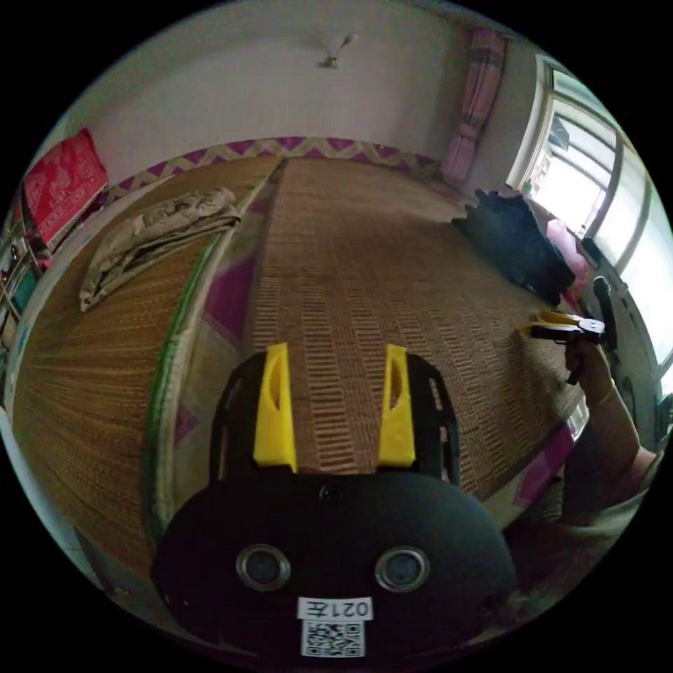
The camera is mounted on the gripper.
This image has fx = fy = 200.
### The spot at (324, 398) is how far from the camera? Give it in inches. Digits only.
6.8

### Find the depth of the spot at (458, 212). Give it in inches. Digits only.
24.1

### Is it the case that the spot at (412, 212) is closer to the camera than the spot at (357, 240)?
nope

